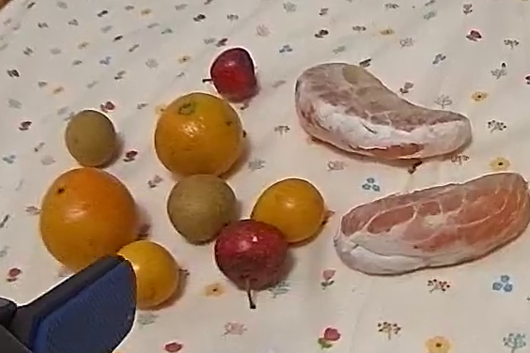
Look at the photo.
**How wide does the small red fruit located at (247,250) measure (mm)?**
26 mm

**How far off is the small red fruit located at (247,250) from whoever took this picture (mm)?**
241 mm

